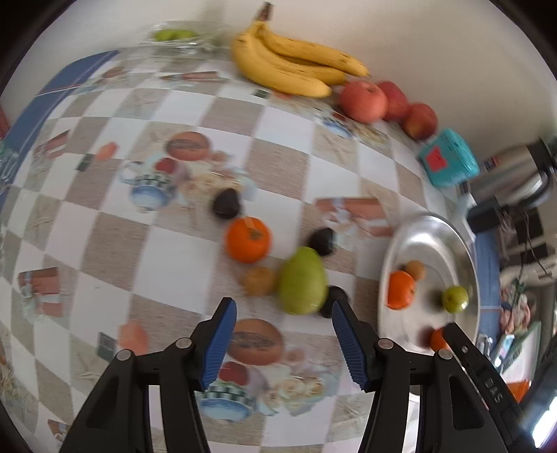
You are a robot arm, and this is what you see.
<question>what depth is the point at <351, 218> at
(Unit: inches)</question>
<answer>Around 8.6 in.</answer>
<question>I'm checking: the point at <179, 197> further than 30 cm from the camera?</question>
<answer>no</answer>
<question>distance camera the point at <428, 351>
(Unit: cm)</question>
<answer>Roughly 20.7 cm.</answer>
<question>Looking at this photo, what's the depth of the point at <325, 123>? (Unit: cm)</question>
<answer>Looks like 25.0 cm.</answer>
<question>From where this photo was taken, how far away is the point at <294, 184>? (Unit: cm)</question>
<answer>Close to 21.1 cm.</answer>
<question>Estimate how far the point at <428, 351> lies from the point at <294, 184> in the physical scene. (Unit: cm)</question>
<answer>Roughly 26.8 cm in a straight line.</answer>
